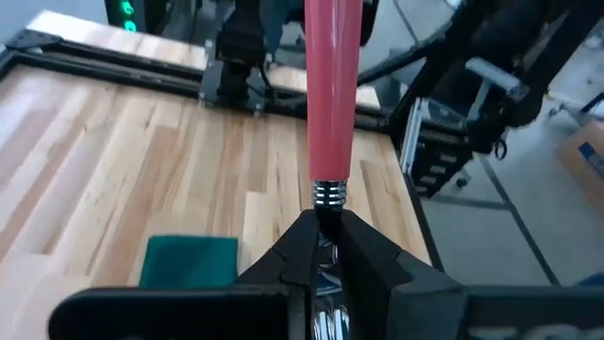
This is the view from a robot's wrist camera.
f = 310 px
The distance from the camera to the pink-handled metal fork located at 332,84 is 83 mm.
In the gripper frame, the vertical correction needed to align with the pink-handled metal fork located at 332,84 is 49 mm up.
